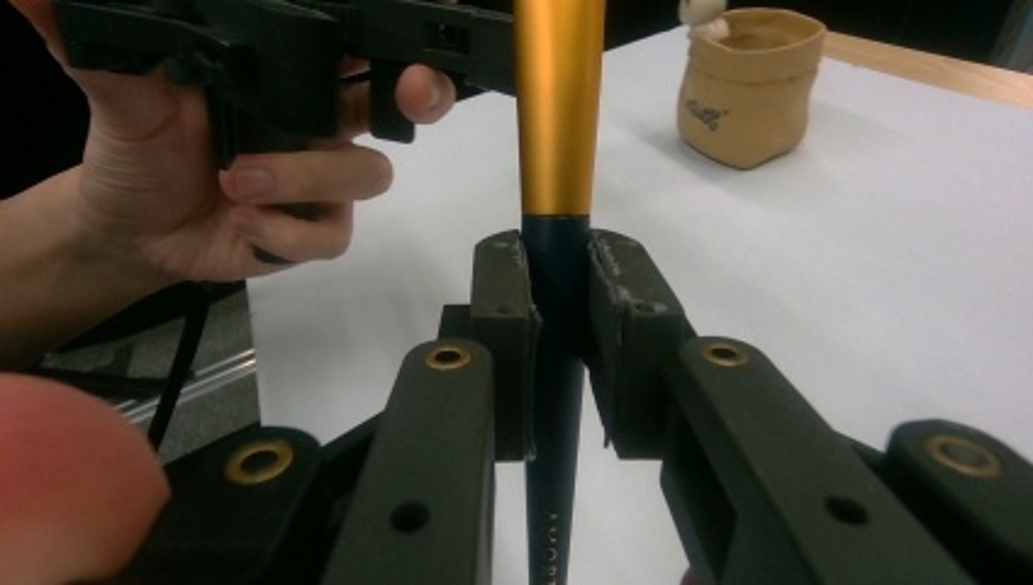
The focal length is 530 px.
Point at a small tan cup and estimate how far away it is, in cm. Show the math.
Position in the image: (751, 71)
Edges: (686, 73), (808, 98)
Span in the image = sqrt((808 - 686)^2 + (98 - 73)^2) = 125 px
Real span: about 7.5 cm
Depth = focal length * real span / span in the image = 530 * 7.5 / 125 = 31.8 cm
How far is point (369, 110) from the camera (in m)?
0.199
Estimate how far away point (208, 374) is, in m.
1.323
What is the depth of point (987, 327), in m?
0.226
